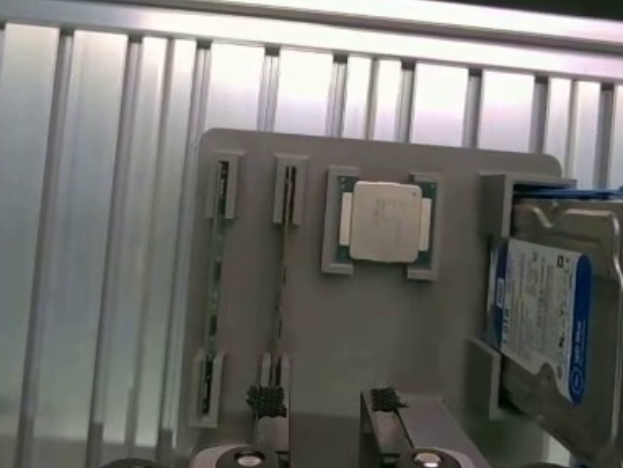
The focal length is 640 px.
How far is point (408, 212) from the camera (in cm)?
35.1
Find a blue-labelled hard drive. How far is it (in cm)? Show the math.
Location: (555, 322)
Edge pixels: (579, 461), (612, 191)
Apparent span = sqrt((612 - 579)^2 + (461 - 191)^2) = 272 px
Physical span ≈ 10.5 cm
Distance = focal length * physical span / apparent span = 640 * 10.5 / 272 = 24.7 cm
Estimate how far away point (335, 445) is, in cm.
35.7
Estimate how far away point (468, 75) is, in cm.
37.9
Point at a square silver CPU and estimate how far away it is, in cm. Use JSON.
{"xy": [385, 220], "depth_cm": 35.1}
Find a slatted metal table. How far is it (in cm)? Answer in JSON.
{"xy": [36, 260], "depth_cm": 36.4}
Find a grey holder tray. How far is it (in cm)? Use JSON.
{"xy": [328, 331], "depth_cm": 36.0}
